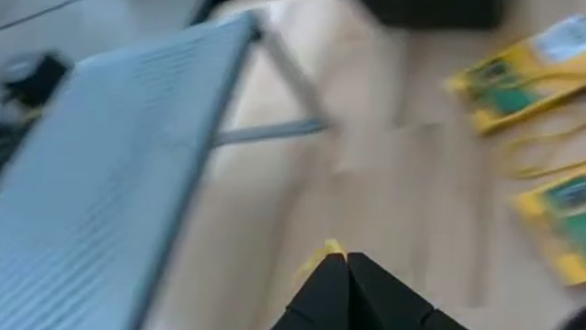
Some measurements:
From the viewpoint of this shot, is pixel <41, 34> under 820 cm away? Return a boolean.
True
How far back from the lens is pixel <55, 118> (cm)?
About 39.7 cm from the camera.
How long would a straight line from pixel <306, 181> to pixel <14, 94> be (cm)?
I'd say 314.4 cm.
